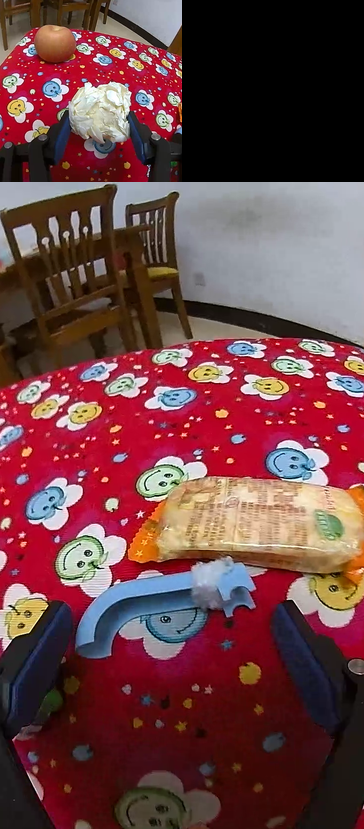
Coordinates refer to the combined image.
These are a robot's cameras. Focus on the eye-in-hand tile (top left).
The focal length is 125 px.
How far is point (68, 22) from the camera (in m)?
1.476
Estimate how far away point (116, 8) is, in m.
1.830
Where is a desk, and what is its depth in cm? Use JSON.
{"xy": [82, 73], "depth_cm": 20.8}
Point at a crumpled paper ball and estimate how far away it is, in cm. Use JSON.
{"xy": [100, 111], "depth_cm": 9.7}
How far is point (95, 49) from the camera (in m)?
0.267
